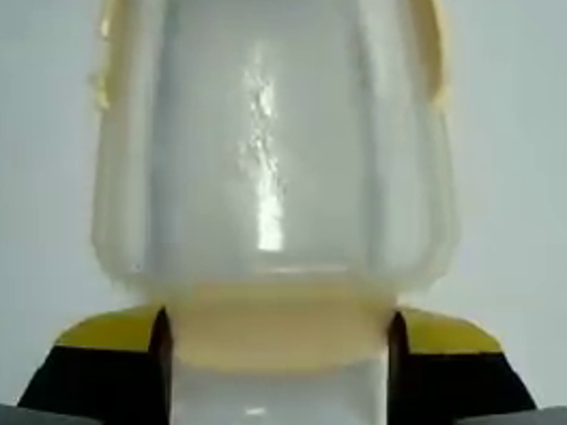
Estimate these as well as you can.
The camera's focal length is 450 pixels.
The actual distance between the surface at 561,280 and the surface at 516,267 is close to 0.034 m.
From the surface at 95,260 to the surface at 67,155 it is 0.057 m.
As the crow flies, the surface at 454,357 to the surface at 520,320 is 0.159 m.
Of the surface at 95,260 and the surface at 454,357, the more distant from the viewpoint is the surface at 95,260.
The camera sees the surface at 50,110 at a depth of 0.221 m.
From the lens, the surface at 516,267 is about 0.224 m away.
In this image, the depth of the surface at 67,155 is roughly 0.218 m.
